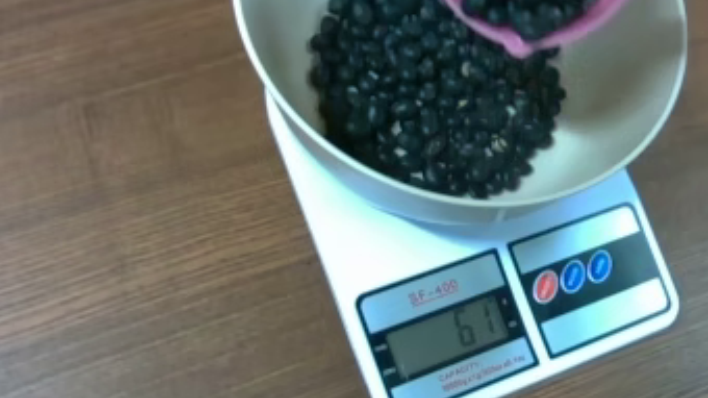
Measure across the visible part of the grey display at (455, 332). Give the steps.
Real span ~ 4.9 cm
Opposite edges: (395, 356), (500, 316)
Apparent span = sqrt((500 - 395)**2 + (356 - 316)**2) = 112 px
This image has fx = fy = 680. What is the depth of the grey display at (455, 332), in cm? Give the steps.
Depth = focal length * real span / apparent span = 680 * 4.9 / 112 = 29.8 cm
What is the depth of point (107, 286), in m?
0.289
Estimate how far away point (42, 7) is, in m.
0.318
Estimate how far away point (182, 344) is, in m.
0.289
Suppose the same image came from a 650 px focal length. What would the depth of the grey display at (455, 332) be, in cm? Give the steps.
Depth = focal length * real span / apparent span = 650 * 4.9 / 112 = 28.4 cm
